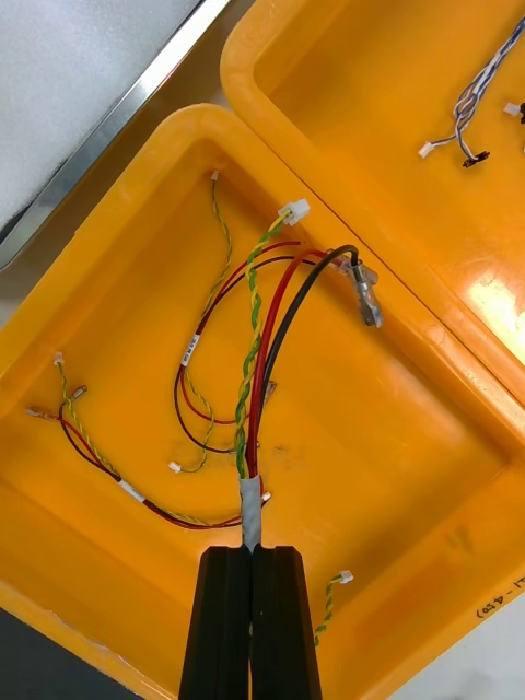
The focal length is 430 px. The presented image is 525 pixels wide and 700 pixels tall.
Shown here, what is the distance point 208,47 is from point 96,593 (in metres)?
0.36

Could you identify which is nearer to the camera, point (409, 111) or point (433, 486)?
point (409, 111)

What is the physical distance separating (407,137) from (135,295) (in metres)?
0.20

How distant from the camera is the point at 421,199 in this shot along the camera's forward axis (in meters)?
0.27

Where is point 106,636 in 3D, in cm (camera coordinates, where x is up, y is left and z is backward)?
(-19.0, 9.7, -28.4)

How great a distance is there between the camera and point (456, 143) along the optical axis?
0.26 metres

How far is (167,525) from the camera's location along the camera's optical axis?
325mm

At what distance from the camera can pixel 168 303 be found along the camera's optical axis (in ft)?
0.93

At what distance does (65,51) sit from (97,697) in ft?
1.59

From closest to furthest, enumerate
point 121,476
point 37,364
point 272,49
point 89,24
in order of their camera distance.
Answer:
point 272,49 → point 89,24 → point 37,364 → point 121,476

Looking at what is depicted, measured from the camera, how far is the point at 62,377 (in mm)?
292

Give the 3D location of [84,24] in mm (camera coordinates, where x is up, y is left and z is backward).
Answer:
(182, 94, -239)

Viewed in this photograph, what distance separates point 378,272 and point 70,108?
0.657ft

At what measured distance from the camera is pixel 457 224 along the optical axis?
0.28 metres

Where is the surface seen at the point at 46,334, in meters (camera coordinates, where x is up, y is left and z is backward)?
(0.009, 0.113, -0.236)

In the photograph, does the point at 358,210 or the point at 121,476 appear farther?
the point at 121,476

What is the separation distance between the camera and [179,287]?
0.28m

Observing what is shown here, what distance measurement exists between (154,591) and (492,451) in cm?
28.0

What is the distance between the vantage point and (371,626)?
31.8 cm

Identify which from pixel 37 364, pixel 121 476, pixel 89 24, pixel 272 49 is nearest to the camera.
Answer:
pixel 272 49

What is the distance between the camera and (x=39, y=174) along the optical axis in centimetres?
25.8

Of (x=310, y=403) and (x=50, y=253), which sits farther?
(x=310, y=403)

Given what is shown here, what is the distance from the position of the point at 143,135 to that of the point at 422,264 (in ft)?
0.59
